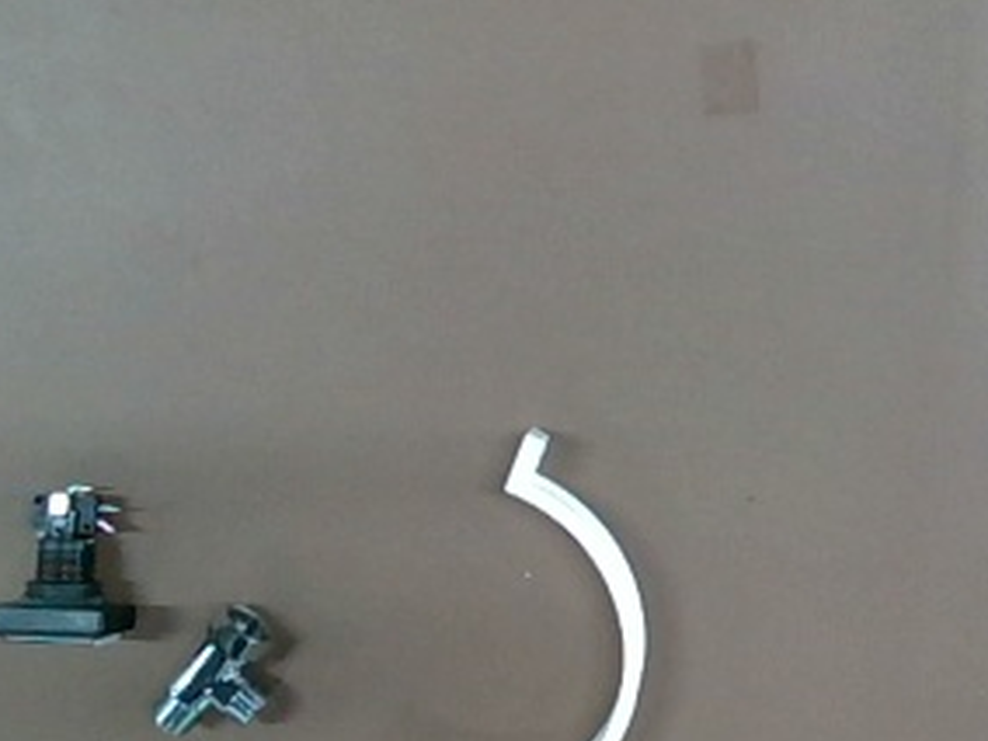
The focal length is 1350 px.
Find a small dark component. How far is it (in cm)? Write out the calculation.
Position in the image: (64, 607)
Edge pixels: (59, 492), (59, 641)
Size in the image = 641 - 492 = 149 px
Physical size ≈ 6.2 cm
Distance from the camera = focal length · physical size / size in the image = 1350 · 6.2 / 149 = 56.2 cm
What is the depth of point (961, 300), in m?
0.558
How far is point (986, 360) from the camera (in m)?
0.561
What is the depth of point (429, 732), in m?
0.581
